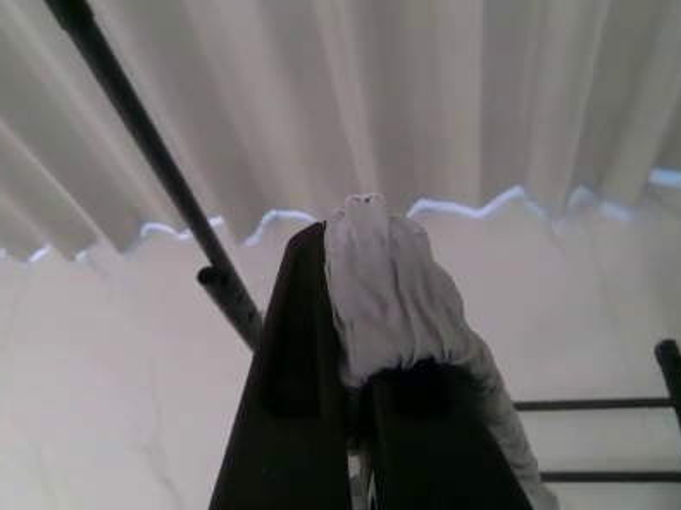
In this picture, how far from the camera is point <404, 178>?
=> 140.2 centimeters
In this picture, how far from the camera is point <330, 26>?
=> 105.5 centimeters
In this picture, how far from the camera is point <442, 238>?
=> 145.4 centimeters
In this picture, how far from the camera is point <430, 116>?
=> 125.3 centimeters
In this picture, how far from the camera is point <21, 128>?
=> 122.9 centimeters
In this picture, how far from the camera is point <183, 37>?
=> 107.3 centimeters
